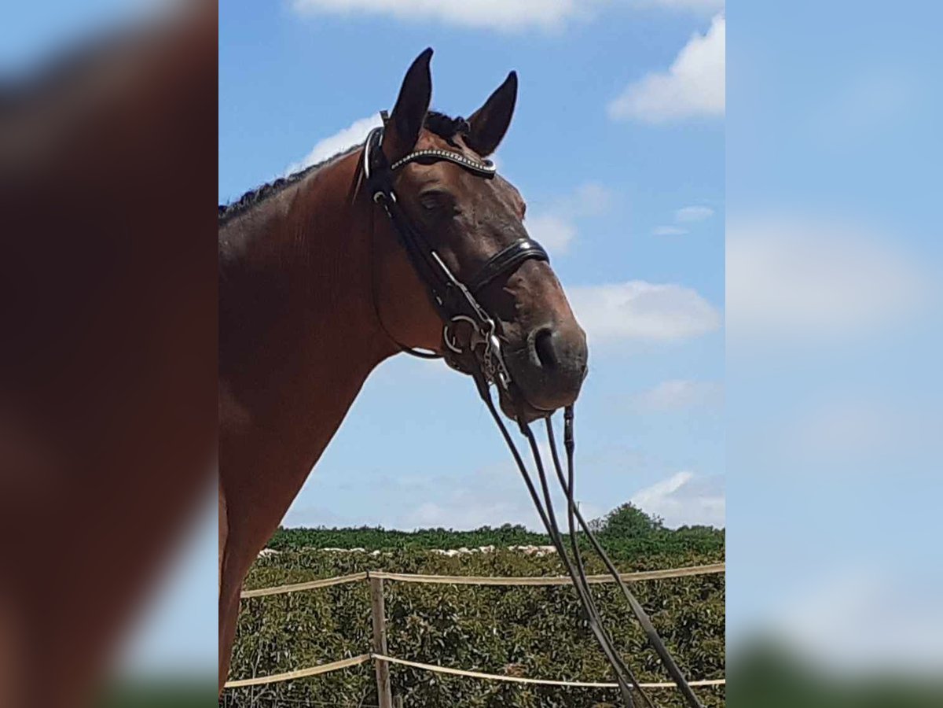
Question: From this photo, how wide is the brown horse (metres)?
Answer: Roughly 0.68m.

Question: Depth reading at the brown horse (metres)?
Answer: Its depth is about 2.74m.

